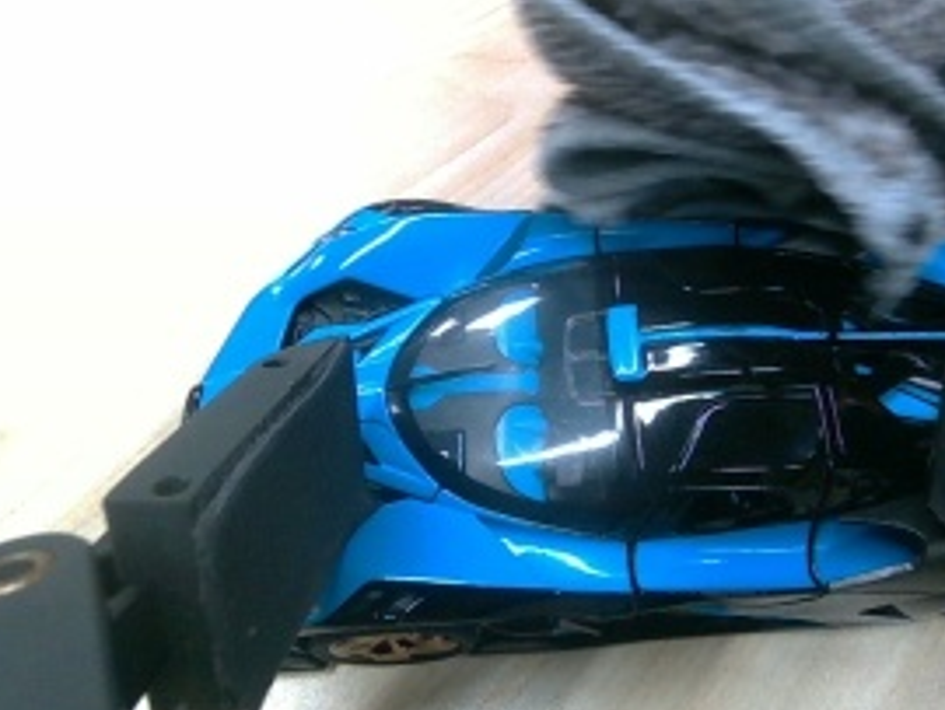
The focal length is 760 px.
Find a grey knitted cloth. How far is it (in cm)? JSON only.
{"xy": [747, 33], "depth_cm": 9.5}
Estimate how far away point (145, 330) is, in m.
0.134
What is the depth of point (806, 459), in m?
0.100
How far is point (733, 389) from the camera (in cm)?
10.1
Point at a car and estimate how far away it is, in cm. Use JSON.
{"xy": [649, 393], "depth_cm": 10.1}
